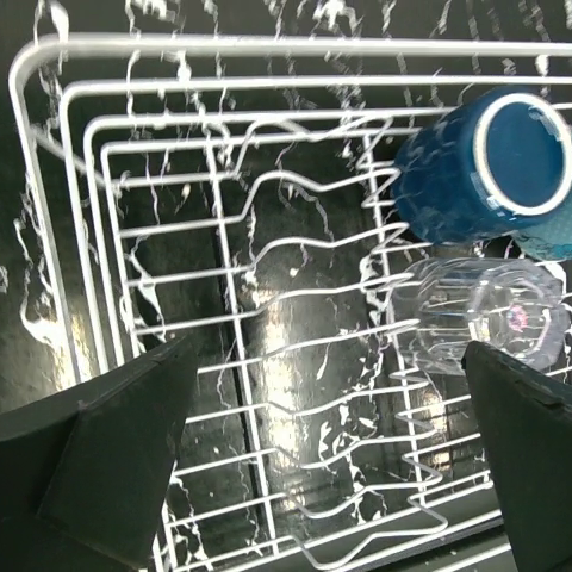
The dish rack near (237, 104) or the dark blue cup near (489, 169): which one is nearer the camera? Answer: the dark blue cup
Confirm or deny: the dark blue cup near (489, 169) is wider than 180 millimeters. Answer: nope
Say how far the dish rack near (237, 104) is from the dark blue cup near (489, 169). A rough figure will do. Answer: around 18 centimeters
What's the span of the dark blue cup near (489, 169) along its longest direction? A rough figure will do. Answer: around 12 centimeters
